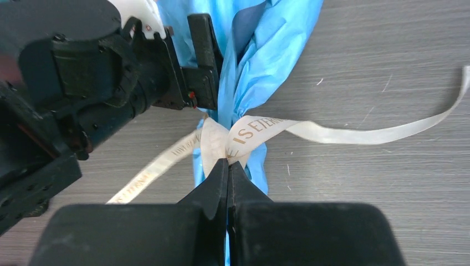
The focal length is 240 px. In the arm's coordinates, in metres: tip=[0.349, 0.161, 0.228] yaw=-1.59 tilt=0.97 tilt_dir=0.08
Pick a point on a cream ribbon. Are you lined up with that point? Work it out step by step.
Cream ribbon: pixel (230, 144)
Where the gripper would land, going straight down: (250, 160)
Gap right in the image ≈ 0.002 m
Gap up in the image ≈ 0.013 m
Image right, in the arm's axes = (cos(yaw), sin(yaw)) = (cos(-1.59), sin(-1.59)) = (-0.019, -1.000)
Image up, in the arm's axes = (-sin(yaw), cos(yaw)) = (1.000, -0.019)
Move = gap right × image right + gap up × image up = 0.002 × (-0.019, -1.000) + 0.013 × (1.000, -0.019) = (0.013, -0.002) m
Target = tip + move = (0.349, 0.161) + (0.013, -0.002) = (0.362, 0.159) m
Length of the move = √(0.013² + (-0.002)²) = 0.013 m
Lined up (within 0.02 m)? 0.013 < 0.02, so yes
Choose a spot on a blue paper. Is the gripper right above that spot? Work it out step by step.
Blue paper: pixel (282, 16)
Where the gripper would land, going straight down: (250, 160)
Gap right in the image ≈ 0.045 m
Gap up in the image ≈ 0.159 m
Image right, in the arm's axes = (cos(yaw), sin(yaw)) = (cos(-1.59), sin(-1.59)) = (-0.019, -1.000)
Image up, in the arm's axes = (-sin(yaw), cos(yaw)) = (1.000, -0.019)
Move = gap right × image right + gap up × image up = 0.045 × (-0.019, -1.000) + 0.159 × (1.000, -0.019) = (0.158, -0.048) m
Target = tip + move = (0.349, 0.161) + (0.158, -0.048) = (0.507, 0.113) m
Length of the move = √(0.158² + (-0.048)²) = 0.165 m
Lined up (within 0.02 m)? 0.165 ≥ 0.02, so no
